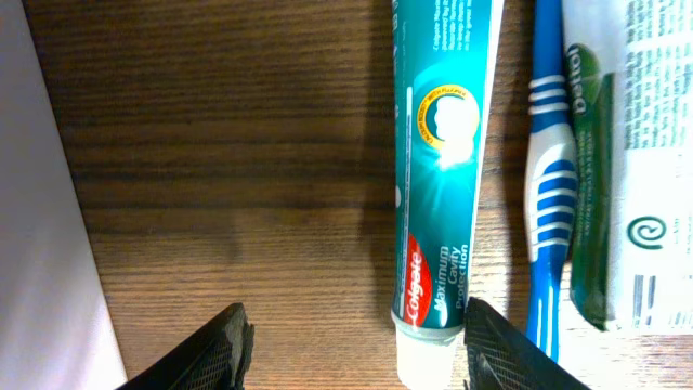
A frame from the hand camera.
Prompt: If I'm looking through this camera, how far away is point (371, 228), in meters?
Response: 0.112 m

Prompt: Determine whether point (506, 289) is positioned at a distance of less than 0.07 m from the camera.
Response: no

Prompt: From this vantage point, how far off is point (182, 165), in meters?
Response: 0.112 m

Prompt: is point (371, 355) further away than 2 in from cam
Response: yes

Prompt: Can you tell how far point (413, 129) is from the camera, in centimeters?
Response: 8.7 cm

